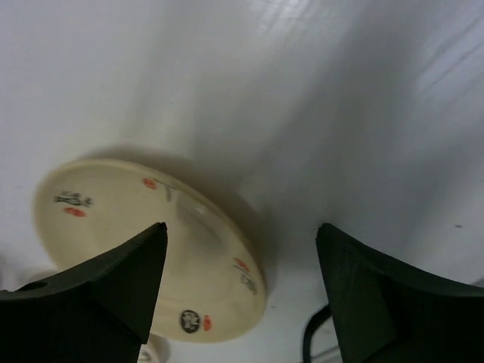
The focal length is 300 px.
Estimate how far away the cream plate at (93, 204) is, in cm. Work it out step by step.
Actual span ≈ 14.4 cm
Opposite edges: (50, 174), (258, 321)
Apparent span = √((258 − 50)² + (321 − 174)²) = 255 px
Distance = focal length × actual span ÷ apparent span = 300 × 14.4 ÷ 255 = 16.9 cm
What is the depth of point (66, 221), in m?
0.187
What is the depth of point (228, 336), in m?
0.200
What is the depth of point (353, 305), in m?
0.099
